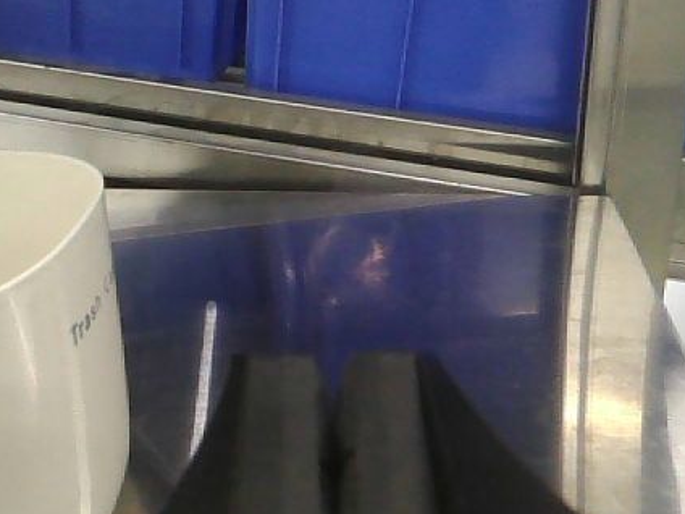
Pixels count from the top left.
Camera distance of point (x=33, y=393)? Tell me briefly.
It's about 8.5 in away.

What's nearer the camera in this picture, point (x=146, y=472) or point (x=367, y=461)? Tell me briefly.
Closer: point (x=367, y=461)

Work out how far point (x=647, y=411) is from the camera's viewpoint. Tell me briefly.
It's roughly 13.0 in from the lens.

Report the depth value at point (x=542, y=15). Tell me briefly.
Looks like 21.7 in.

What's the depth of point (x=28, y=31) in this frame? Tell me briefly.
Its depth is about 25.9 in.

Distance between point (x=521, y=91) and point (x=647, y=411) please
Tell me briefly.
Roughly 12.5 in in a straight line.

